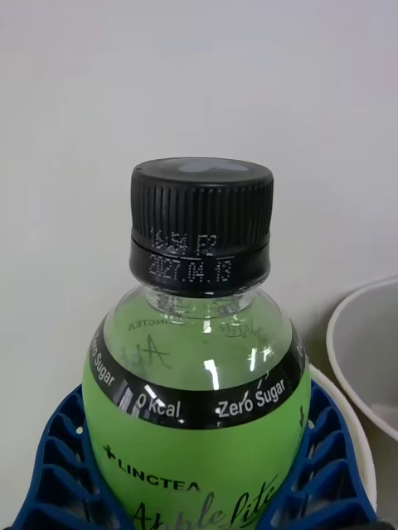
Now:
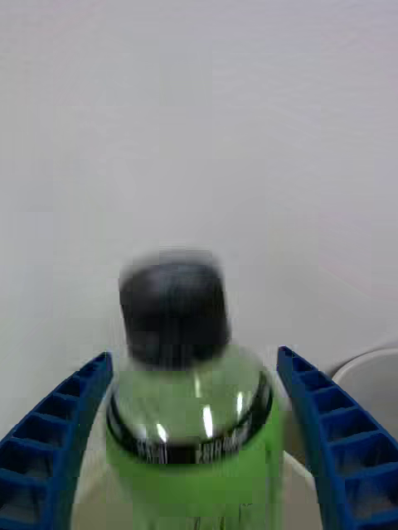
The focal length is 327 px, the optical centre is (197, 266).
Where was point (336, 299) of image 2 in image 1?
[338, 234]
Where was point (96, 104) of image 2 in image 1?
[135, 75]
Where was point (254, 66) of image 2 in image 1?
[259, 34]
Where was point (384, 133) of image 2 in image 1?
[376, 85]
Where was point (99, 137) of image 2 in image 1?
[139, 101]
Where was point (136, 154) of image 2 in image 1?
[167, 114]
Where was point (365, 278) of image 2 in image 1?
[364, 215]
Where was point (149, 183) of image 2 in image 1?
[178, 138]
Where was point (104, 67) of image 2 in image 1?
[141, 45]
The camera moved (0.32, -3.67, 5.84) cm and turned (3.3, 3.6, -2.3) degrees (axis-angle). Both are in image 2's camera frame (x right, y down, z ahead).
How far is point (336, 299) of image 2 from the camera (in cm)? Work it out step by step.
In image 1: (338, 234)
Lens distortion: small
Without the rotation = (338, 234) rotated by (-3.3, -3.6, 2.3) degrees = (315, 259)
Shift in y = 259 − 299 = -40 px
Pixels from centre = 259 − 266 = -7 px
Depth = (focal length × move down − pixels from centre × move ahead) / shift = (327 × (-3.67) − (-7) × 5.84) / (-40) = (-1200.09 − (-40.88)) / (-40) = -1159.21 / (-40) = 29.0 cm
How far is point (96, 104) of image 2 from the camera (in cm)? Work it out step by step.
In image 1: (135, 75)
Lens distortion: small
Without the rotation = (135, 75) rotated by (-3.3, -3.6, 2.3) degrees = (123, 95)
Shift in x = 123 − 96 = 27 px
Pixels from centre = 123 − 197 = -74 px
Depth = (focal length × move right − pixels from centre × move ahead) / shift = (327 × 0.32 − (-74) × 5.84) / 27 = (104.64 − (-432.16)) / 27 = 536.8 / 27 = 19.9 cm
